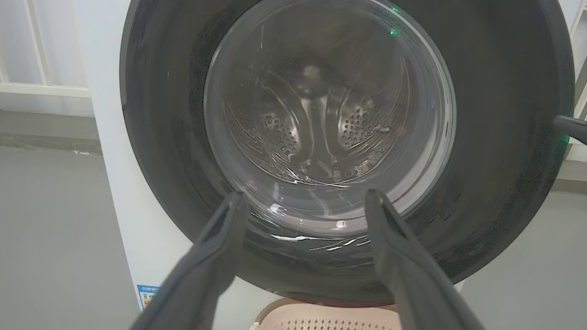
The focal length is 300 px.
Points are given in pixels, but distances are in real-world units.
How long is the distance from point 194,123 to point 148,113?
0.182 ft

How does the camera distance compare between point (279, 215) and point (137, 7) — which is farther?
point (279, 215)

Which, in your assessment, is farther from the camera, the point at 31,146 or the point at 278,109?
the point at 31,146

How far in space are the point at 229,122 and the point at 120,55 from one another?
150 millimetres

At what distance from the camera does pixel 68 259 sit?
2.441ft

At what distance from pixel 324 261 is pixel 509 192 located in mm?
249

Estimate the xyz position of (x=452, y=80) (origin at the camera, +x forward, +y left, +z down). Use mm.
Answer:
(323, -180, -95)

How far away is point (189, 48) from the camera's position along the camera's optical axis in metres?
0.341

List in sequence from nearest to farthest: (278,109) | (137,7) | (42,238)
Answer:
(137,7) < (278,109) < (42,238)

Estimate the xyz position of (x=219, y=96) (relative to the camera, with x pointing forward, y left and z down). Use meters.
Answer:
(0.395, 0.097, -0.091)

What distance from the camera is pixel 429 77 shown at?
0.343 m

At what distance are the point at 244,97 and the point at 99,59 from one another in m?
0.180

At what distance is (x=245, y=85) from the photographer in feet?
1.314

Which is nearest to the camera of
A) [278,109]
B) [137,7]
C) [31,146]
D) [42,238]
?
[137,7]

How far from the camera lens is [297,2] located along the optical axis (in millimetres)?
324

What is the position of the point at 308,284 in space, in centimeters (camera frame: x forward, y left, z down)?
(42.0, -2.2, 16.5)

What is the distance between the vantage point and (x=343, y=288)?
0.413 m

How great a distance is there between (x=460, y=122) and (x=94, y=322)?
0.743 m

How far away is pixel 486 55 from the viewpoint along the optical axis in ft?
0.961

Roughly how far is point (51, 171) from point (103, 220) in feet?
1.352

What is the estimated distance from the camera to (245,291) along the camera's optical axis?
0.530m

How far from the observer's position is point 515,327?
641mm

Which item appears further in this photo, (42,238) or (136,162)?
(42,238)
